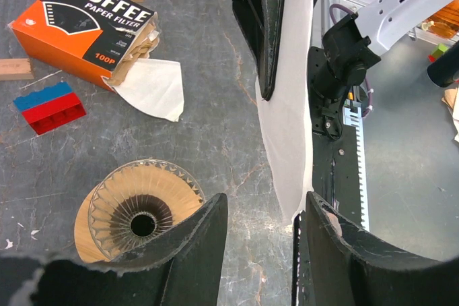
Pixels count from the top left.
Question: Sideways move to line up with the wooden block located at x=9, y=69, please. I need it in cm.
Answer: 34.4 left

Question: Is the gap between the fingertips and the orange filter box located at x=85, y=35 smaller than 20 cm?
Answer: no

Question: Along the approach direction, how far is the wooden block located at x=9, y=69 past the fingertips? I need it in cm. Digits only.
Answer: 26.4

